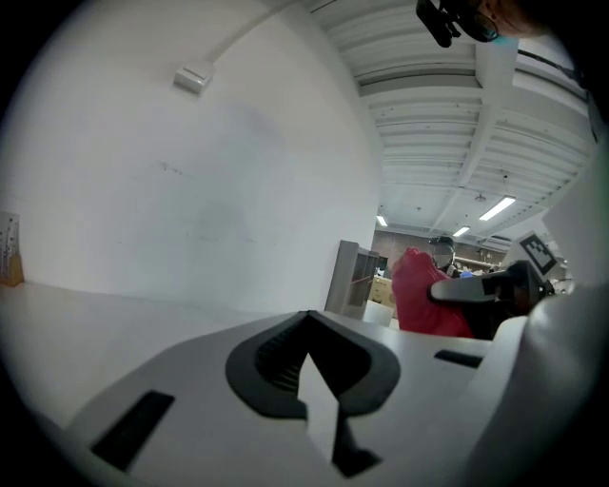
Prompt: how far away is pixel x=193, y=205 from pixel x=235, y=126
Use centimetres. Round it. Spell it out.
Response: Twenty-six centimetres

Prompt: Could you estimate how far pixel x=235, y=126 is from the camera in centimetres? Round it. Spell it out.
Response: Thirty-three centimetres

Prompt: I want the one farther from the camera, the cloth at pixel x=426, y=301 or pixel x=422, y=154.
Response: Pixel x=422, y=154

Prompt: Of pixel x=193, y=205 and pixel x=238, y=234, which lies nearer to the camera?
Response: Pixel x=193, y=205

Prompt: Need depth of pixel x=396, y=186 from the camera. Use centimetres. Round it. Spell it out.
Response: Two hundred forty-five centimetres

Prompt: Can you estimate how far pixel x=422, y=154 is from the cloth at pixel x=426, y=301 in centimetres? Round it. Spell it out.
Response: Two hundred thirty-four centimetres

